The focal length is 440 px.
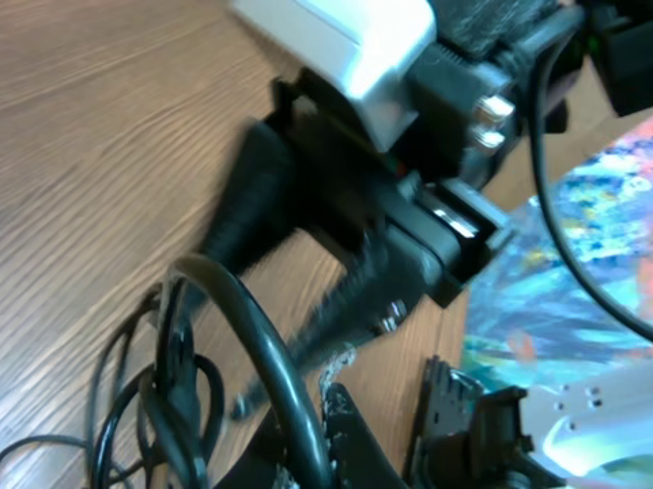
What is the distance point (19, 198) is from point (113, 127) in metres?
0.150

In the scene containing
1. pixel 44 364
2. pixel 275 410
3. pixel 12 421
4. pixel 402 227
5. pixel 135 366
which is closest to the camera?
pixel 275 410

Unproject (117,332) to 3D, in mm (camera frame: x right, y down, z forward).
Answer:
(-191, 80, 399)

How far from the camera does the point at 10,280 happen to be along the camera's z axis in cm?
37.2

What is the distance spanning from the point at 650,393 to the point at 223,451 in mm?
344

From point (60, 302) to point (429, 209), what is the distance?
36.6 cm

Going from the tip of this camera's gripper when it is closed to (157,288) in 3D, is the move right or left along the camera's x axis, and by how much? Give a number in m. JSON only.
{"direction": "left", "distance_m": 0.160}

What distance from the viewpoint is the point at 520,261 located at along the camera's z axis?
0.955 m

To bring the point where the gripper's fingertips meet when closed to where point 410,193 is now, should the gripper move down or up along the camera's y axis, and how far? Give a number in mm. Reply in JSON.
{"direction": "up", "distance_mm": 50}

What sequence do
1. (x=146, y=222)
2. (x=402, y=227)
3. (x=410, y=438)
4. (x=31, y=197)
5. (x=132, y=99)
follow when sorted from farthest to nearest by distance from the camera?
1. (x=132, y=99)
2. (x=410, y=438)
3. (x=146, y=222)
4. (x=31, y=197)
5. (x=402, y=227)

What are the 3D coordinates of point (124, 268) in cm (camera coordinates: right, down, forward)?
(-20.1, 2.4, 43.5)

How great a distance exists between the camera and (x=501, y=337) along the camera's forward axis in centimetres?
110.1

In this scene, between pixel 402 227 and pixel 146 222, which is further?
pixel 146 222

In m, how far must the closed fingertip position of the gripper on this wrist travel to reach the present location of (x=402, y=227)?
0.063

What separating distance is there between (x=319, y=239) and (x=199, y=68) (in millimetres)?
576

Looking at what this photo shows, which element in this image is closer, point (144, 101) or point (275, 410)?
point (275, 410)

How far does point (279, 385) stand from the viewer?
0.246 ft

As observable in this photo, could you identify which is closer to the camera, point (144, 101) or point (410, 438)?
point (410, 438)

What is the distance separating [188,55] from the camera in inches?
26.60

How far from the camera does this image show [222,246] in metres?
0.155

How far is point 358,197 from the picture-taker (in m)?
0.146

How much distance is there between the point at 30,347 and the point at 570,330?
1.045 m

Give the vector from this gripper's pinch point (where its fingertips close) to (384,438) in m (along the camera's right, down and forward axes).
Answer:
(0.068, 0.187, 0.408)

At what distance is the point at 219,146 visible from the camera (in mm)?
606

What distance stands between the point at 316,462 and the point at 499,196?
0.878 metres

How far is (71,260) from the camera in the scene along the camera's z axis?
41.0cm

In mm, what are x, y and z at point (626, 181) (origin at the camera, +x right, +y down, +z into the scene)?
(533, -113, 786)
